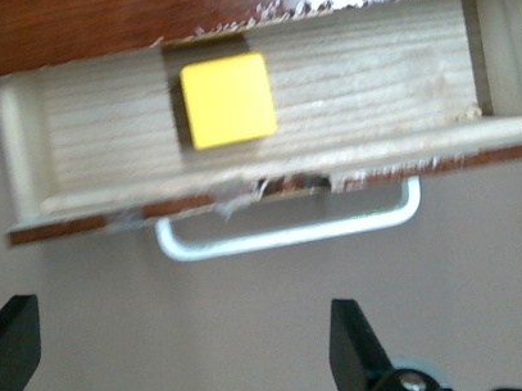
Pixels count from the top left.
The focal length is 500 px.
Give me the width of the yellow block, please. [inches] Around 2.0in across.
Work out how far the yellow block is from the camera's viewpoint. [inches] 11.4in, roughly.
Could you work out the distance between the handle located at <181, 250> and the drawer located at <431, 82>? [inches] 7.9in or so.
